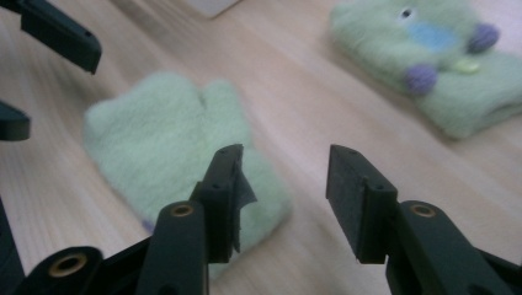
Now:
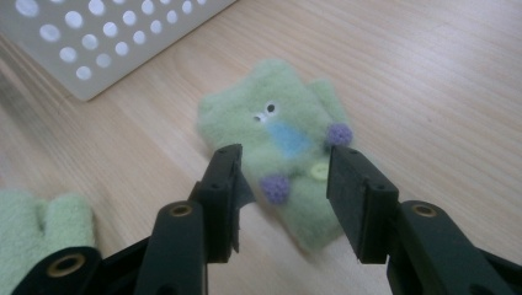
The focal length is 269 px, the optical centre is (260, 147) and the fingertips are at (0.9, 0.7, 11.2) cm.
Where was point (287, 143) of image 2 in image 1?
[430, 40]
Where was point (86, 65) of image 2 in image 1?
out of view
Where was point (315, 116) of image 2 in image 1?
[462, 13]
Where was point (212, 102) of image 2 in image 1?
[348, 6]
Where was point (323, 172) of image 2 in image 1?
[471, 65]
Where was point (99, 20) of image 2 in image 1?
out of view
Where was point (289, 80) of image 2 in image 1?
out of view
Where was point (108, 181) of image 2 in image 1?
[242, 81]
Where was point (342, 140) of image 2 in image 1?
[490, 38]
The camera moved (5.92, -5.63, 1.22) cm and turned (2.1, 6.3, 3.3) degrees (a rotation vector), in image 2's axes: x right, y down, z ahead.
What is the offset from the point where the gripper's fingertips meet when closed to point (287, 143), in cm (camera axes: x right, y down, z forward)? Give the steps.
Match in image 1: (430, 40)
Lens distortion: small
Corrected for the turn = (430, 40) rotated by (-2.1, -6.3, -3.3) degrees = (384, 49)
Shift in x = 384 − 287 = 97 px
Pixels from centre = 384 − 260 = 124 px
Depth = (focal length × move right − pixels from centre × move ahead) ÷ shift = (269 × 5.92 − 124 × 1.22) ÷ 97 = (1592.48 − 151.28) ÷ 97 = 1441.2 ÷ 97 = 14.9 cm
Right of the camera = (x − centre x) × depth ÷ focal length = (287 − 260) × 14.9 ÷ 269 = 1.5 cm
Down from the camera = (y − centre y) × depth ÷ focal length = (143 − 147) × 14.9 ÷ 269 = -0.2 cm
Offset = (right, down, depth) − fingertips = (1.5, -0.2, 14.9) − (0.9, 0.7, 11.2) = (0.6, -0.9, 3.7) cm
Would closing now pinch that exact spot? no
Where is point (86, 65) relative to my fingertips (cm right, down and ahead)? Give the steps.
Match in image 1: out of view, so can't triangulate
Depth ≈ 17.5 cm
Right of the camera = (x − centre x) × depth ÷ focal length = (86 − 260) × 17.5 ÷ 269 = -11.3 cm
Down from the camera = (y − centre y) × depth ÷ focal length = (65 − 147) × 17.5 ÷ 269 = -5.3 cm
Offset = (right, down, depth) − fingertips = (-11.3, -5.3, 17.5) − (0.9, 0.7, 11.2) = (-12.2, -6.0, 6.3) cm
Would closing now pinch that exact spot? no
